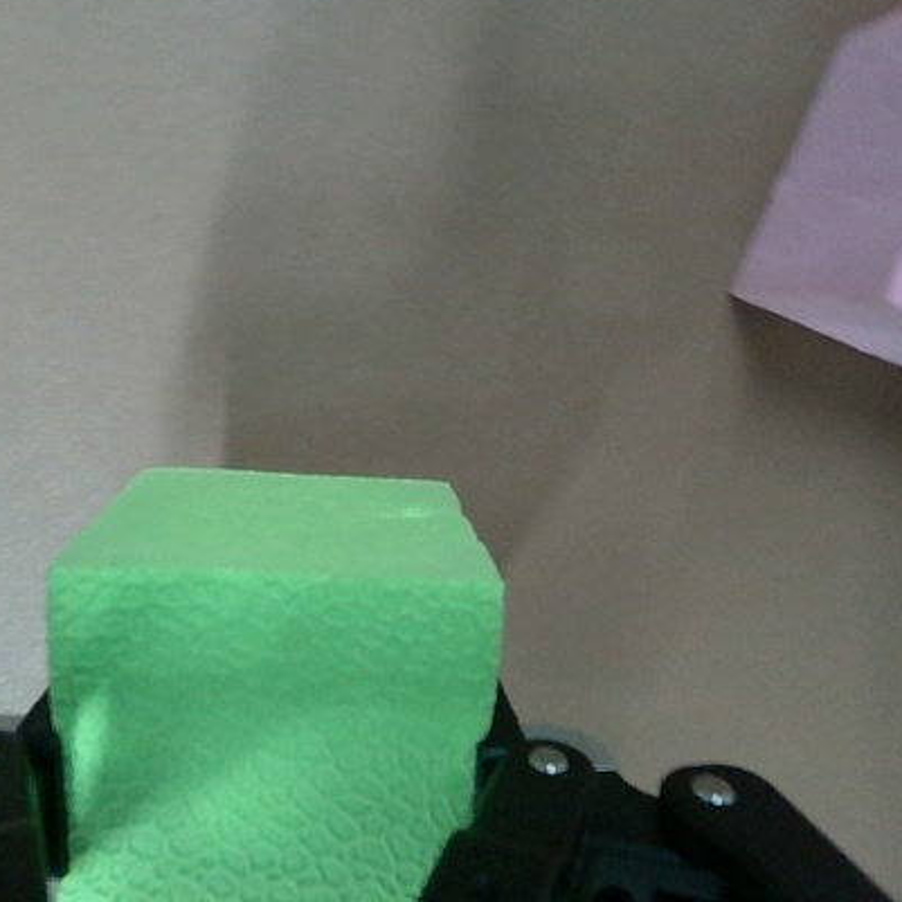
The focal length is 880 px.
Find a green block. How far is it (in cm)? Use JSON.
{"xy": [275, 644], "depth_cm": 11.4}
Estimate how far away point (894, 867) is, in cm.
22.0
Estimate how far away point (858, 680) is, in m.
0.212
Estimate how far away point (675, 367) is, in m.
0.200
